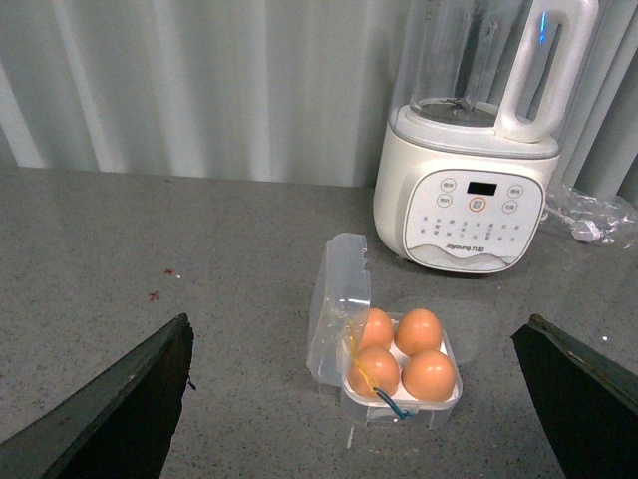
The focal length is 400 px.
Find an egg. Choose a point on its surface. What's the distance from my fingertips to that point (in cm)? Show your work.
Where the fingertips would meet: pixel (353, 329), depth ~ 10.2 cm
Egg: pixel (429, 378), depth ~ 31.2 cm
Forward = object depth - fingertip depth = 31.2 - 10.2 = 21.0 cm
Right of the fingertips ~ 7.8 cm
Down from the fingertips ~ 8.3 cm
Total distance = sqrt(forward**2 + right**2 + down**2) = sqrt(21.0**2 + 7.8**2 + 8.3**2) = 23.9 cm
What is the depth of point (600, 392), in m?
0.074
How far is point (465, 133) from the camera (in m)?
0.444
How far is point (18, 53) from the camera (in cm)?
63.7
